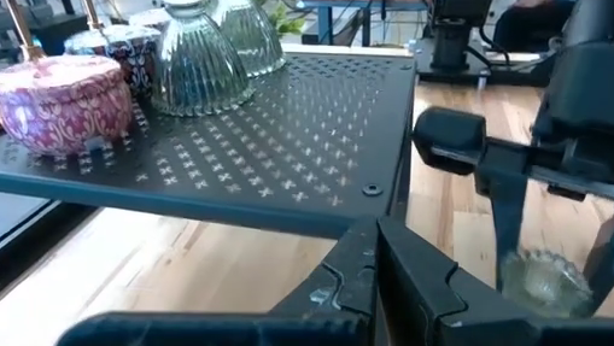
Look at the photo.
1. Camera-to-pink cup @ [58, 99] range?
201 mm.
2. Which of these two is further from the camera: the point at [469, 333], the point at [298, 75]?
The point at [298, 75].
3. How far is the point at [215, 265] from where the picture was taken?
333 mm.
